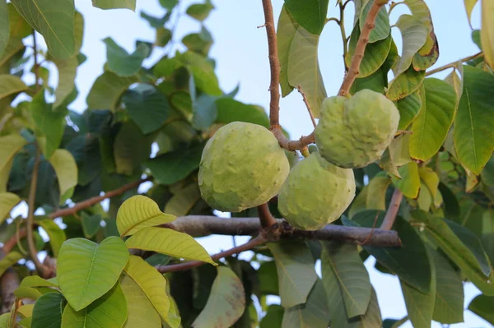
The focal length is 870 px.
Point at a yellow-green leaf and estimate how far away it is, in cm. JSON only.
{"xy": [169, 243], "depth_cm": 78.5}
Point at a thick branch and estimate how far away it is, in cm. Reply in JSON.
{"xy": [281, 230], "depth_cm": 91.1}
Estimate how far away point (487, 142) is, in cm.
85.2
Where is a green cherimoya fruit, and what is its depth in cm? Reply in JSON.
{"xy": [241, 167], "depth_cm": 72.5}
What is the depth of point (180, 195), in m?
1.18
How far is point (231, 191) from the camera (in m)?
0.73
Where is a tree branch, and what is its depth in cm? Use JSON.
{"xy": [215, 256], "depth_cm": 91.3}
